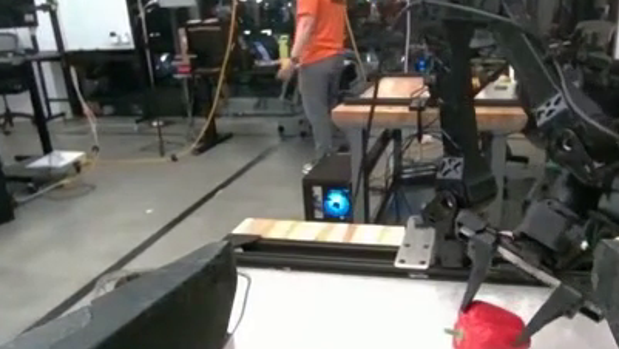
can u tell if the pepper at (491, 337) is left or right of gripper right
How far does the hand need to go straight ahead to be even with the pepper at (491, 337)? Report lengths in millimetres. 332 mm
